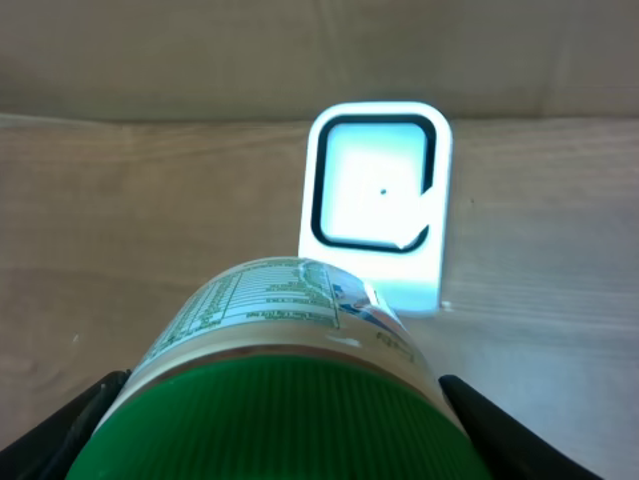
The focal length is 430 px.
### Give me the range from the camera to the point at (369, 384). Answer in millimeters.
Approximately 66 millimeters

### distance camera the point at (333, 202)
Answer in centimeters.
Approximately 27.4 centimeters

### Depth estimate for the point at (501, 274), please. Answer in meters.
Approximately 0.303 meters

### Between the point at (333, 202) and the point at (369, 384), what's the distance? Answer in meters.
Approximately 0.213 meters

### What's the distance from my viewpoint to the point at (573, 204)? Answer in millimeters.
Approximately 307 millimeters

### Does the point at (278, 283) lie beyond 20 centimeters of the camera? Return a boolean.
False

